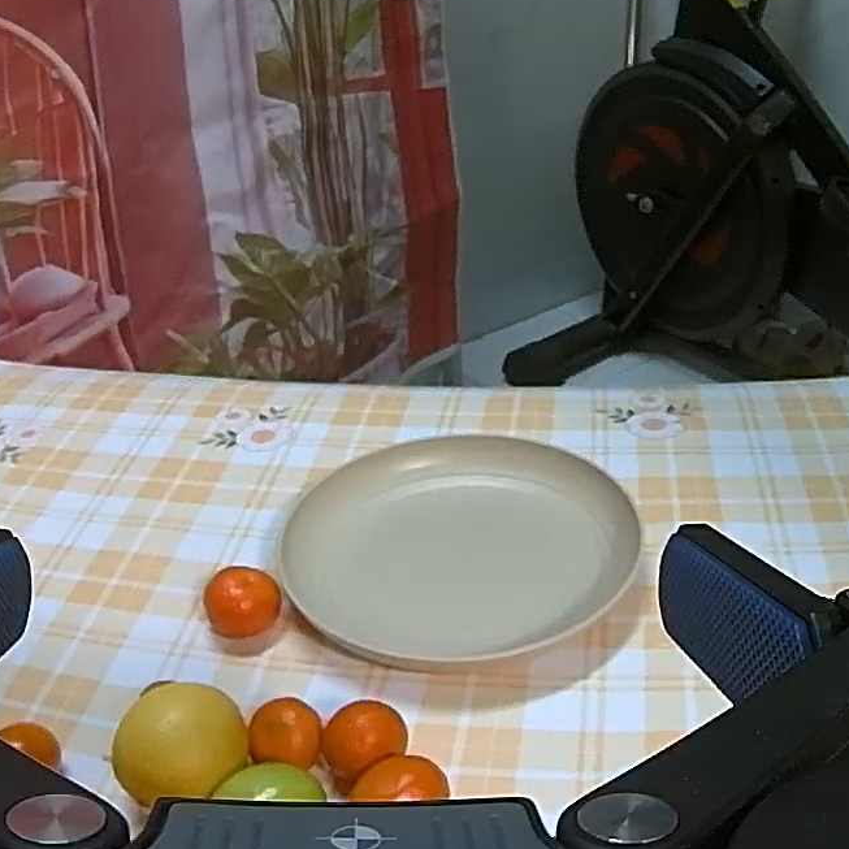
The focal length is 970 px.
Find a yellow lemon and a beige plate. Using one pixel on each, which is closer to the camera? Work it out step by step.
Yellow lemon: at (182, 732), depth ≈ 37.2 cm
Beige plate: at (442, 550), depth ≈ 53.1 cm
Comparison: 37.2 < 53.1
Closer: yellow lemon
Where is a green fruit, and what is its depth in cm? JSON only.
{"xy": [269, 780], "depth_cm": 35.3}
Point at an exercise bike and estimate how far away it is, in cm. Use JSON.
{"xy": [724, 199], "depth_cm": 143.5}
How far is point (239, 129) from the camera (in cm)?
106.3
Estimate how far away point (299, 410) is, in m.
0.706
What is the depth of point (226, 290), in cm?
110.9
